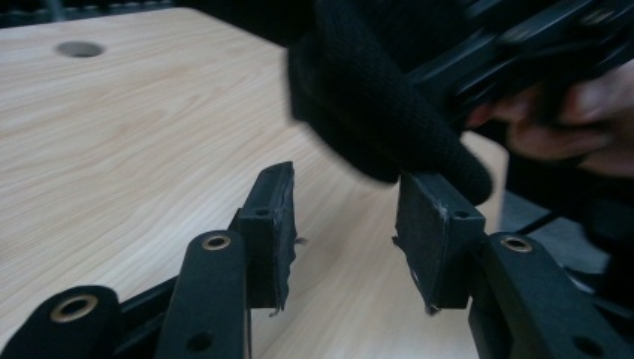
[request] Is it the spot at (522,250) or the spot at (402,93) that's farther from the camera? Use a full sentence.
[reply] Of the spot at (522,250) and the spot at (402,93), the camera is farther from the spot at (402,93).
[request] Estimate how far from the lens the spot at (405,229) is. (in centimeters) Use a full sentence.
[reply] In camera coordinates, the spot at (405,229) has a depth of 9.7 cm.
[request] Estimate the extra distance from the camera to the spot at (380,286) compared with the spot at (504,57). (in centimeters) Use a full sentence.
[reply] From the camera, the spot at (380,286) is more distant than the spot at (504,57) by 12.2 cm.
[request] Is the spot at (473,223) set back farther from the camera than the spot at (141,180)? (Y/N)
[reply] N
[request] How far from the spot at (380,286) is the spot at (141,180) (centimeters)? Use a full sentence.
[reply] The spot at (141,180) and the spot at (380,286) sit about 20.6 cm from each other.
